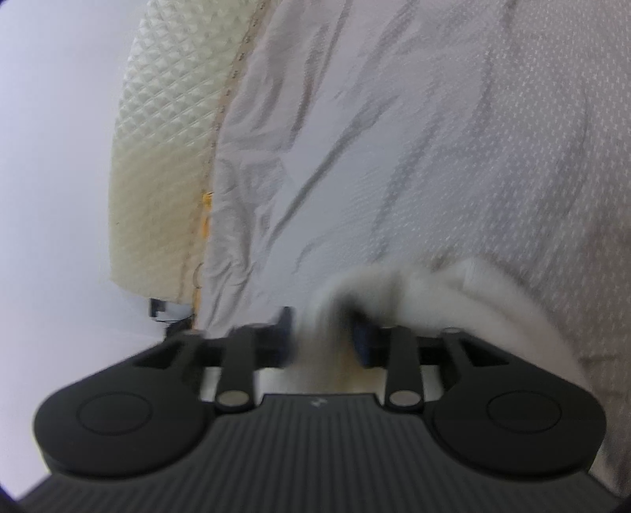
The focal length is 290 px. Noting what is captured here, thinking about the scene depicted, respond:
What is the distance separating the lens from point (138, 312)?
1308 millimetres

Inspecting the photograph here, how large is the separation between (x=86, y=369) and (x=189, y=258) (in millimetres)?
970

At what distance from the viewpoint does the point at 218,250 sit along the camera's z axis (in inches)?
27.53

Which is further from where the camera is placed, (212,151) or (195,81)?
(212,151)

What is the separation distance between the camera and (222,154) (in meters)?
0.578

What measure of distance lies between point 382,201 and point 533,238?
0.452 feet

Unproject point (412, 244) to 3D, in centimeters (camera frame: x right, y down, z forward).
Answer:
(6.2, 0.0, 19.3)

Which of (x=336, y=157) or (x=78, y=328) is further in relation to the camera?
(x=78, y=328)

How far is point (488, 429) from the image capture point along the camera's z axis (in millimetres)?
42

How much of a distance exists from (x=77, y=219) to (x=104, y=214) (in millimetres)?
166

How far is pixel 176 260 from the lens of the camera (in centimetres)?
105.8

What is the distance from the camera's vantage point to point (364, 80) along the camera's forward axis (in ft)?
0.987

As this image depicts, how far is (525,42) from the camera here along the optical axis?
0.116 metres

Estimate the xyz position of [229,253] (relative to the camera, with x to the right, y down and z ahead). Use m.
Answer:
(-0.221, 0.021, 0.686)

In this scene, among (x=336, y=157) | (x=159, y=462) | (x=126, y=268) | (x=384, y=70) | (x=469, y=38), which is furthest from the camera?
(x=126, y=268)

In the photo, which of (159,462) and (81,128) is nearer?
(159,462)

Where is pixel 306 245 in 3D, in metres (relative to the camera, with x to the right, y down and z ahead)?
(-0.018, 0.001, 0.368)

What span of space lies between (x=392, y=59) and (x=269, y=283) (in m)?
0.384

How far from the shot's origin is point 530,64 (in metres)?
0.116

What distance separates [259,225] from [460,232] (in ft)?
1.606

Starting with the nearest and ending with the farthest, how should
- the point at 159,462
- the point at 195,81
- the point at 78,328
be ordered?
1. the point at 159,462
2. the point at 195,81
3. the point at 78,328

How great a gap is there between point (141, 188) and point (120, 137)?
19.8cm

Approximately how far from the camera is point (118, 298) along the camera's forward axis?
1228 mm
